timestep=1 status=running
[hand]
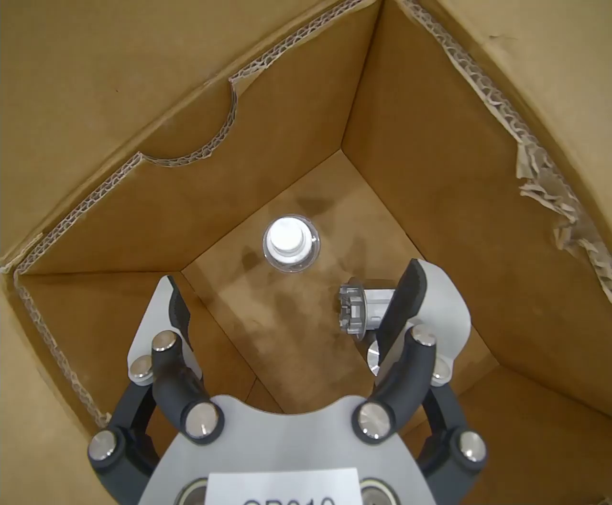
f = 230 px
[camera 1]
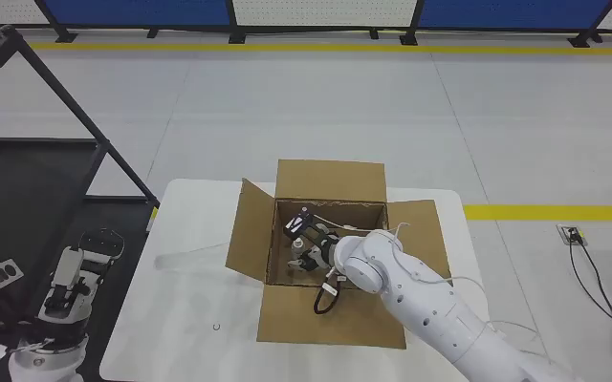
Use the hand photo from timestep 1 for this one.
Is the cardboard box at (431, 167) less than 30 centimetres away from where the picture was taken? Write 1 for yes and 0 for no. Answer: 1
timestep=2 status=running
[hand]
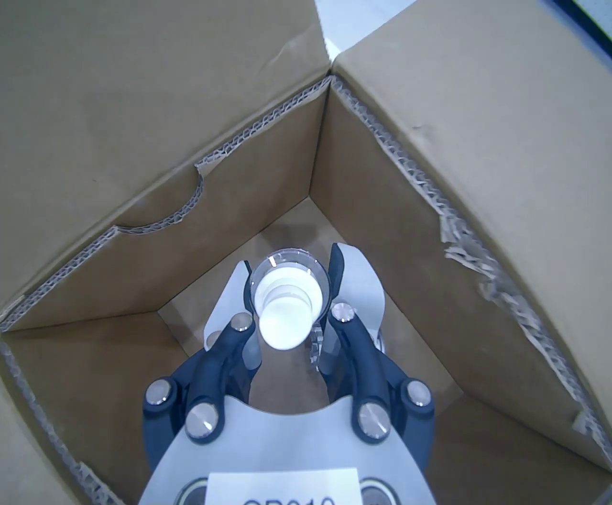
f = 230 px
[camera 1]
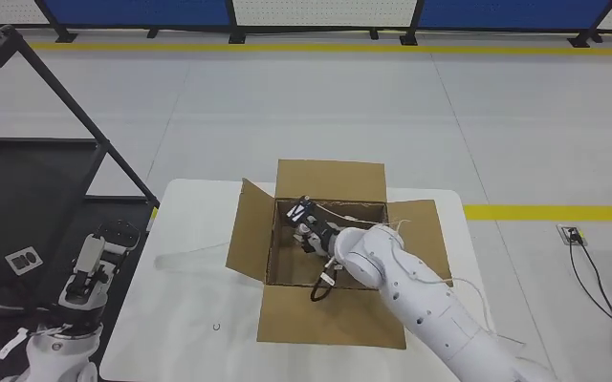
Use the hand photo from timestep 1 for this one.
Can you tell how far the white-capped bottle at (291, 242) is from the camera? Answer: approx. 24.8 centimetres
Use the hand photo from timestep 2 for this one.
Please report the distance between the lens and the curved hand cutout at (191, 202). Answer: approx. 14.5 centimetres
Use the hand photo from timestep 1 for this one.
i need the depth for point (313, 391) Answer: approx. 24.4 centimetres
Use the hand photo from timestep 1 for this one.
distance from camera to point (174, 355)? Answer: approx. 7.7 centimetres
